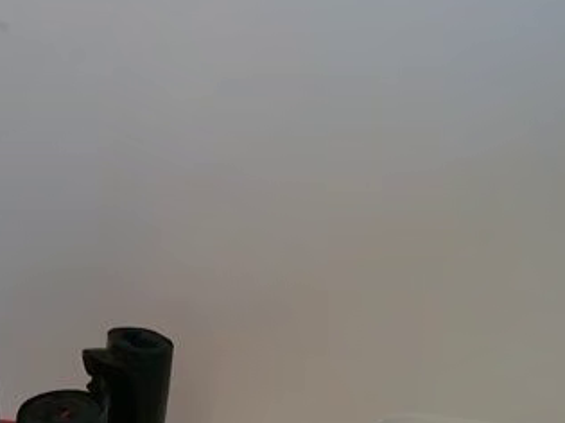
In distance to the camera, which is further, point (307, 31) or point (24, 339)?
point (24, 339)

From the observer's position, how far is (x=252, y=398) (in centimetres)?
57.1

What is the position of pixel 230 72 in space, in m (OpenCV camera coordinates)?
(-0.037, -0.097, 0.501)

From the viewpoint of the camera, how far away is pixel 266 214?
1.720 feet

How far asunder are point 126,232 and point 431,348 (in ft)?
0.82

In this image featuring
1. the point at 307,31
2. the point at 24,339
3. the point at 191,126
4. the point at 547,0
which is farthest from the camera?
the point at 24,339

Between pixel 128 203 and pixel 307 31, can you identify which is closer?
pixel 307 31

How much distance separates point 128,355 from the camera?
409 mm

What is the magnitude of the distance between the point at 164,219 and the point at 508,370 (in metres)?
0.28

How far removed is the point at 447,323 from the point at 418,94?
0.17m

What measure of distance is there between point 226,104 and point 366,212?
4.92 inches

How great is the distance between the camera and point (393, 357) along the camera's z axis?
1.756ft

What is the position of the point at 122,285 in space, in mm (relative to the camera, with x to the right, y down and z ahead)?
(-130, 61, 565)

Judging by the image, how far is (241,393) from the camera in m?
0.57

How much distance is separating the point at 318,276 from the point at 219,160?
113 mm

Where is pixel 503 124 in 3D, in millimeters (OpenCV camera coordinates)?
(140, -55, 474)

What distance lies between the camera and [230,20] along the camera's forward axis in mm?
492

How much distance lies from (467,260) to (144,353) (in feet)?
0.77

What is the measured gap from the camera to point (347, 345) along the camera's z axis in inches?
21.28

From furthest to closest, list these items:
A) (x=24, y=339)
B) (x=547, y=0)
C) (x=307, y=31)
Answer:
(x=24, y=339), (x=307, y=31), (x=547, y=0)

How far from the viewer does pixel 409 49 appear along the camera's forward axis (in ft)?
1.55

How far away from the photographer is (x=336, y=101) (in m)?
0.49

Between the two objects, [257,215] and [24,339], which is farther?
[24,339]
